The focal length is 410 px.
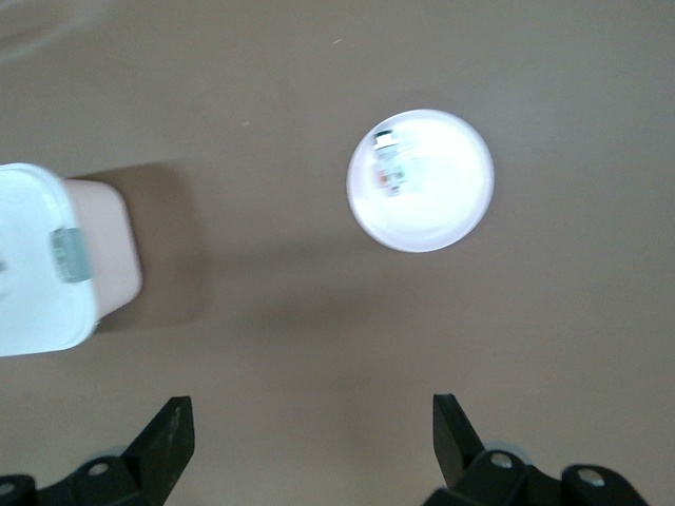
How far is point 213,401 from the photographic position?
0.667m

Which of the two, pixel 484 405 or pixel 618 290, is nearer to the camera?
pixel 618 290

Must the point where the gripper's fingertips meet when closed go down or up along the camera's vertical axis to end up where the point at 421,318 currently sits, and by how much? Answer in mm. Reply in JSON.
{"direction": "down", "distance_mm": 32}

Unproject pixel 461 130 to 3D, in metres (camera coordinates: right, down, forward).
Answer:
(0.155, -0.159, 0.521)

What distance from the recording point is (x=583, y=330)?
0.543 metres

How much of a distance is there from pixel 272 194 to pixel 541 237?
372 millimetres

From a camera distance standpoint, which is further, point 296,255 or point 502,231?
point 296,255

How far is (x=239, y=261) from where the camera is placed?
2.024 feet

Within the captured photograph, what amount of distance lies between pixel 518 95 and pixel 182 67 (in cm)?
46.1

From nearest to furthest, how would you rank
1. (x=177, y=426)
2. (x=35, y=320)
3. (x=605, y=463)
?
(x=177, y=426)
(x=35, y=320)
(x=605, y=463)

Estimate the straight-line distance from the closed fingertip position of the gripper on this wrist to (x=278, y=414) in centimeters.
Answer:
53.0

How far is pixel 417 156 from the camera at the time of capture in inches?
21.38

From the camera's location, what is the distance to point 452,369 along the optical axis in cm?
58.5

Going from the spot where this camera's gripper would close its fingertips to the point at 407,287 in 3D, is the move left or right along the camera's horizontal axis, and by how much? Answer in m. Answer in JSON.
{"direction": "right", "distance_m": 0.106}

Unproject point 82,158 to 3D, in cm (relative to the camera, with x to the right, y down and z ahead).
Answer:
(-40.4, -15.1, 63.5)

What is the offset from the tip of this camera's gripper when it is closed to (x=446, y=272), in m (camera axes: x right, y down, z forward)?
(0.158, -0.035, 0.400)

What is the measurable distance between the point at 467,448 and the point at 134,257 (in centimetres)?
63.4

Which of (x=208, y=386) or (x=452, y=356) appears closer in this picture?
(x=452, y=356)

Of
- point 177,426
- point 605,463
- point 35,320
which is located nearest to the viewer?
point 177,426

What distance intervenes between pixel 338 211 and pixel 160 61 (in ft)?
1.106

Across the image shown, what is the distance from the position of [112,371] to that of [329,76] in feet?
1.963

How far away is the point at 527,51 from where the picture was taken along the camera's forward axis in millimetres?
500

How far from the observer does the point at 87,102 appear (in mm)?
618

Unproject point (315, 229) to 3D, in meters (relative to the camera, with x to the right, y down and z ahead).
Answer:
(-0.035, -0.036, 0.587)

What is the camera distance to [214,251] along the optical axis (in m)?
0.622

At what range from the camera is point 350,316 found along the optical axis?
1.968ft

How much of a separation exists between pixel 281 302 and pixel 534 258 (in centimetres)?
36.1
